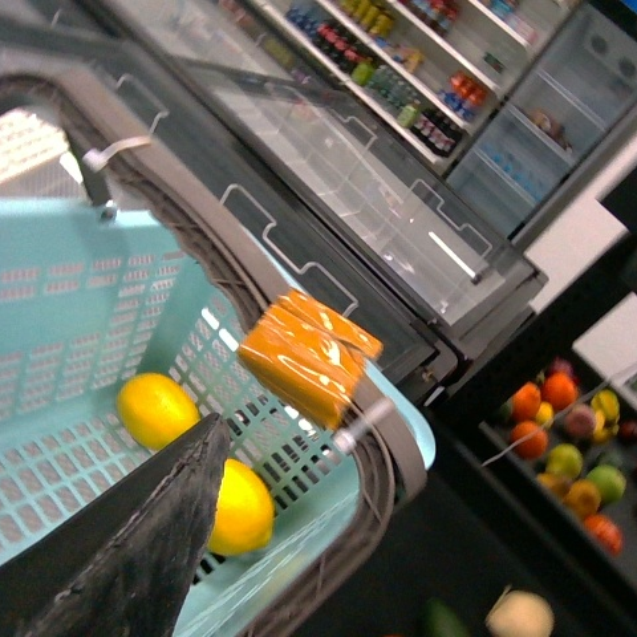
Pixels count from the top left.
Side offset from my fingertips to the teal basket located at (48, 331)?
Answer:
Left 10.2in
Distance of the point located at (311, 353) from the gripper fingertips?
Answer:
Approximately 4.4in
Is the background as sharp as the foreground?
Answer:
No, it is a bit blurrier.
How much further along its pointing direction must the tool tip go to reach the level of the teal basket located at (48, 331)?
Answer:
Approximately 9.9in
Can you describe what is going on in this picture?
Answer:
A light teal plastic basket holds two yellow fruits that look like lemons, with a dark gripper finger reaching across in front of them. Orange tape and cable ties are wrapped around the basket's padded rim. Behind it are glass-topped cases, shelves of bottled drinks and a display of colorful fruit.
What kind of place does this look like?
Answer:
It looks like a grocery store or a mock-up of one, with drink shelves, glass-topped cases and a produce display.
